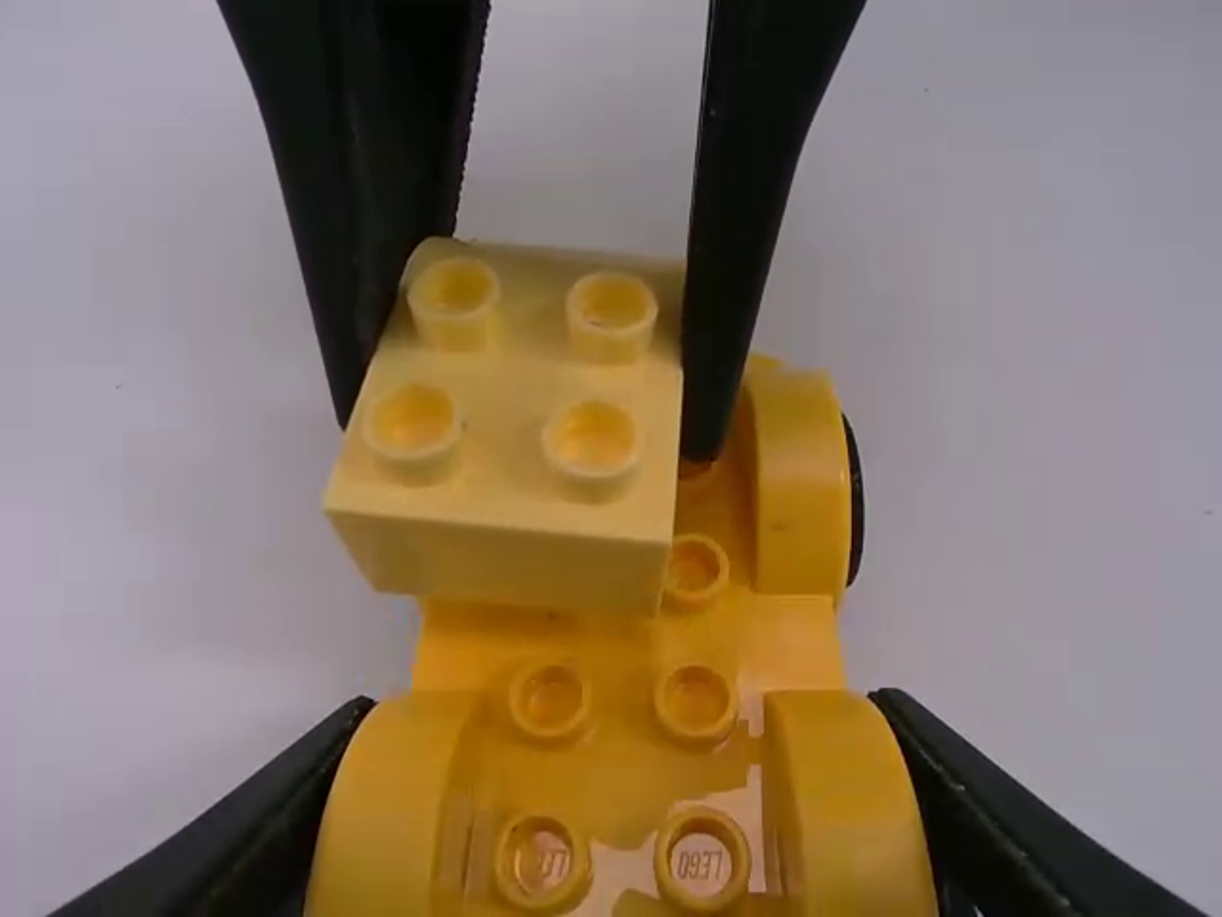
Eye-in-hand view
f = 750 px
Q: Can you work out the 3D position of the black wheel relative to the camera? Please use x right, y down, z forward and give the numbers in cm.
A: (3.0, 0.5, 9.6)
